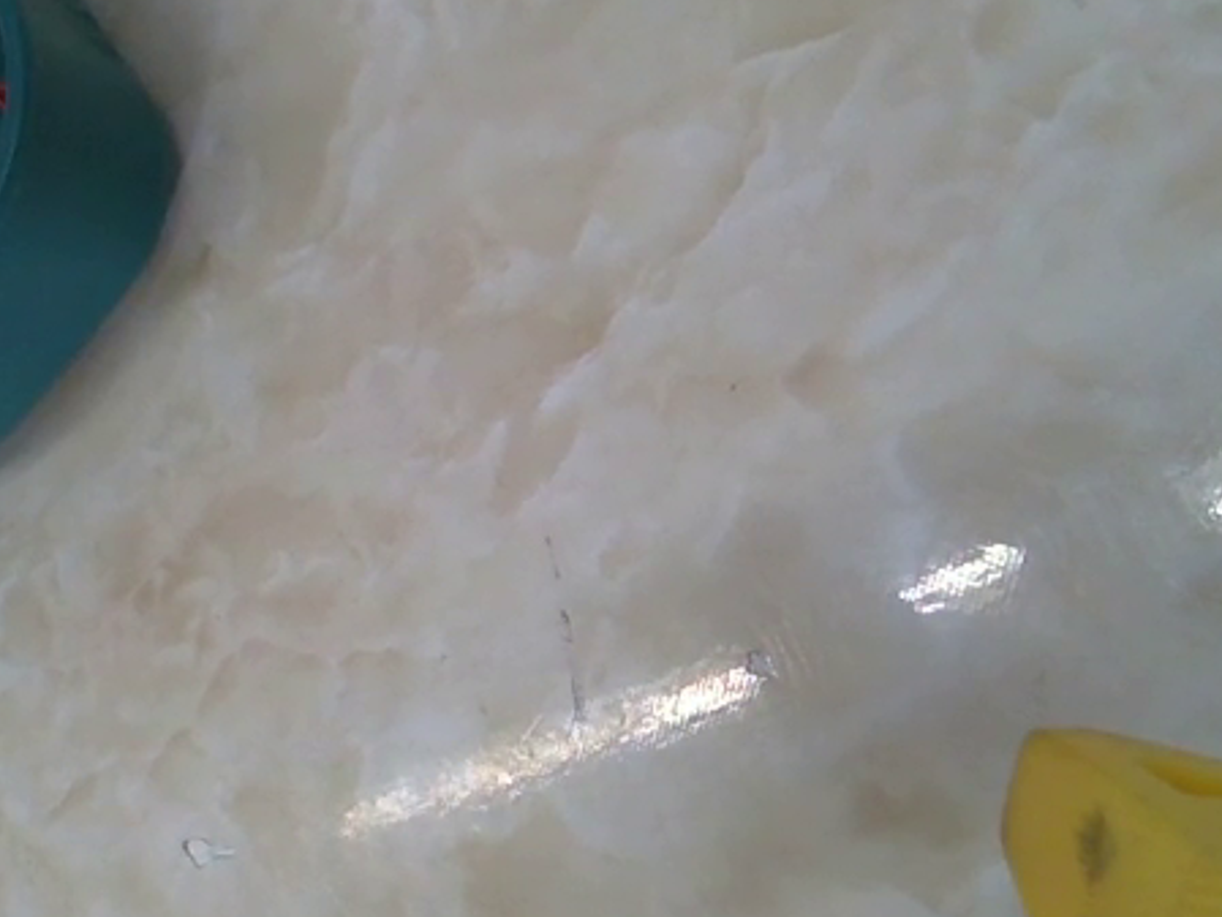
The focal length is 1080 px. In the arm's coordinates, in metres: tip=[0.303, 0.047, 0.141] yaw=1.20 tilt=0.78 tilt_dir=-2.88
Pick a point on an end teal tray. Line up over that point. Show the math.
End teal tray: pixel (53, 221)
Going straight down, the gripper lands at: (818, 656)
Error right in the image: about -0.162 m
Error up in the image: about 0.098 m
Image right, in the arm's axes = (cos(yaw), sin(yaw)) = (cos(1.20), sin(1.20)) = (0.362, 0.932)
Image up, in the arm's axes = (-sin(yaw), cos(yaw)) = (-0.932, 0.362)
Move = error right * image right + error up * image up = -0.162 * (0.362, 0.932) + 0.098 * (-0.932, 0.362) = (-0.150, -0.116) m
Goal = tip + move = (0.303, 0.047) + (-0.150, -0.116) = (0.153, -0.069) m
Length of the move = sqrt((-0.150)^2 + (-0.116)^2) = 0.190 m
Lined up already (within 0.02 m)? 0.190 >= 0.02, so no
